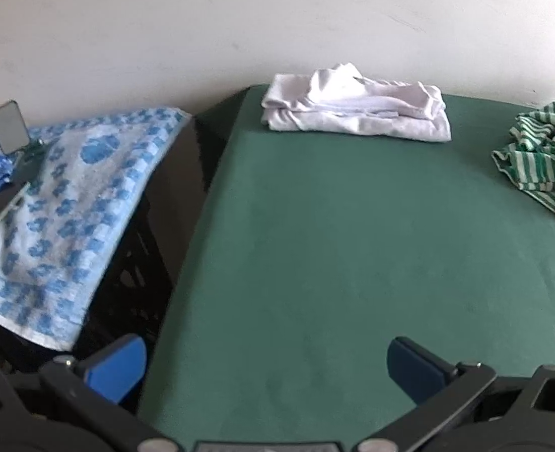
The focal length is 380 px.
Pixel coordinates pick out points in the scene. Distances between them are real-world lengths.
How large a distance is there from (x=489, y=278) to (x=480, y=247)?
0.04 metres

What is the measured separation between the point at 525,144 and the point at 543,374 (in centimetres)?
49.2

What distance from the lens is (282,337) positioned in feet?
1.00

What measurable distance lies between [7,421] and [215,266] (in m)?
0.31

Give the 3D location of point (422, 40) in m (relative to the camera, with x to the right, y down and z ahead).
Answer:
(0.259, -0.332, 0.576)

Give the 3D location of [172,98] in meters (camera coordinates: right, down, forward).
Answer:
(-0.202, -0.252, 0.687)

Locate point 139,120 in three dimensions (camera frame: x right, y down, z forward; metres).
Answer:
(-0.242, -0.189, 0.615)

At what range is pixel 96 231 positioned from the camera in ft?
1.38

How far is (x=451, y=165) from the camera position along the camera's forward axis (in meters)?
0.48

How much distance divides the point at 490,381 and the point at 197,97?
0.70 m

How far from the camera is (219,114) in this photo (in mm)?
709

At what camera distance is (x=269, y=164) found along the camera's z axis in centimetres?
48.1

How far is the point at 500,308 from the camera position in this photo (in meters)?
0.31

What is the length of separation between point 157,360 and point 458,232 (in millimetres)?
334

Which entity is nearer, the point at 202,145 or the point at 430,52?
the point at 430,52

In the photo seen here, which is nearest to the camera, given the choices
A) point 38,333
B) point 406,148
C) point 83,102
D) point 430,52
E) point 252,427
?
point 252,427

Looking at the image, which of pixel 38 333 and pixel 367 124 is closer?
pixel 38 333

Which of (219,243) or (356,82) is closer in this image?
(219,243)

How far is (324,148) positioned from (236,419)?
1.204 feet

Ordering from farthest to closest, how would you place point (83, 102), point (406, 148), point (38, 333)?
point (83, 102)
point (406, 148)
point (38, 333)

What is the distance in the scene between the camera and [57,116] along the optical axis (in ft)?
2.33

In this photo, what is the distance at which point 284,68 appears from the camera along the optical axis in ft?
2.10

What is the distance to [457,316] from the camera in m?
0.31
